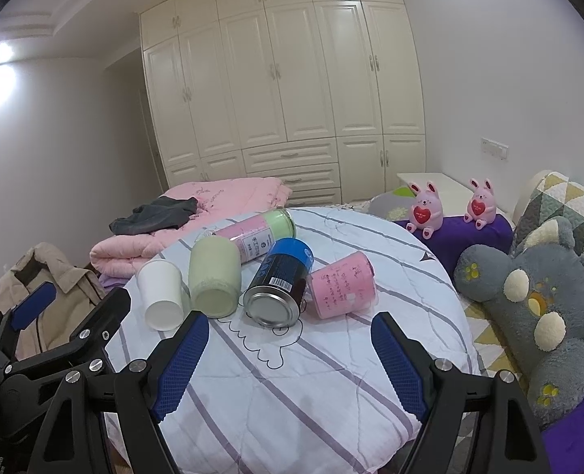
the pink cup at pixel (342, 286) distance from viewpoint	250 millimeters
3D distance between the pink-and-green bottle at pixel (261, 232) and the pink cup at pixel (342, 286)	188 millimeters
less depth (the round table at pixel (293, 418) vs point (333, 169))	the round table at pixel (293, 418)
